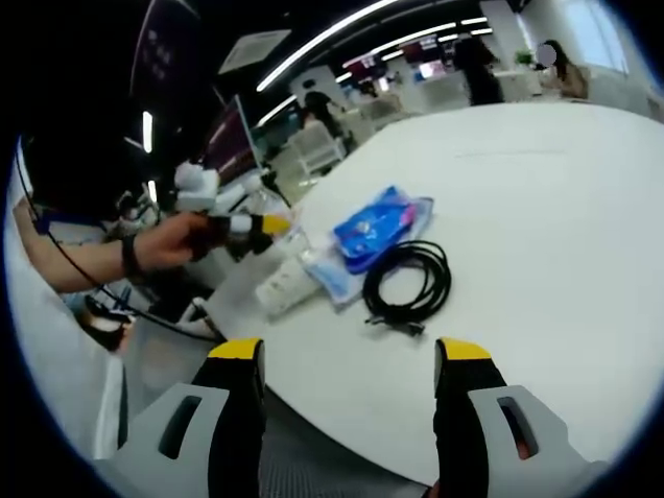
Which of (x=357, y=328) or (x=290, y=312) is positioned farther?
(x=290, y=312)

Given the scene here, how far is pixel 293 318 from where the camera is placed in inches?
11.77

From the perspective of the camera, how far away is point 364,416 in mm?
155

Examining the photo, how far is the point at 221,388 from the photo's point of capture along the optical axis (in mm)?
63

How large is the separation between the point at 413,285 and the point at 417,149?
490 mm

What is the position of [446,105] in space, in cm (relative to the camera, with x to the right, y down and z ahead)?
(145.6, -184.1, 213.4)

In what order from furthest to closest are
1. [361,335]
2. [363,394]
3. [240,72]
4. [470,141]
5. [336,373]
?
1. [240,72]
2. [470,141]
3. [361,335]
4. [336,373]
5. [363,394]

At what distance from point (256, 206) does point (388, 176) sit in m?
0.325

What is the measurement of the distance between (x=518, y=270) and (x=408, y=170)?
0.374m

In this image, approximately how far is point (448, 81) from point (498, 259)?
303.9cm

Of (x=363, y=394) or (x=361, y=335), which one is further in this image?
(x=361, y=335)

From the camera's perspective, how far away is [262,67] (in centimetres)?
301.5

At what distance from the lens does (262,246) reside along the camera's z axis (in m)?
0.526

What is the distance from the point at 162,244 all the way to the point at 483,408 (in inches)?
13.76

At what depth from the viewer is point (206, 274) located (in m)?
1.457

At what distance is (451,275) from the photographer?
0.700 ft

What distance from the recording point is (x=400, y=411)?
0.144 meters

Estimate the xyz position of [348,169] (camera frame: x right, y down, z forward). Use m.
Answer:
(0.053, -0.266, 0.708)

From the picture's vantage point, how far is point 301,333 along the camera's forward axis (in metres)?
0.271

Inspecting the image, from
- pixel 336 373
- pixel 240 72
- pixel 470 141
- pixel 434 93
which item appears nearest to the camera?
pixel 336 373

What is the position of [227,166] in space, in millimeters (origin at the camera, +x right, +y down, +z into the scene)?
(-356, -275, 651)

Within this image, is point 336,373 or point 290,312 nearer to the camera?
point 336,373

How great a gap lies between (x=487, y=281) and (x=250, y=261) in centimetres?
49.8
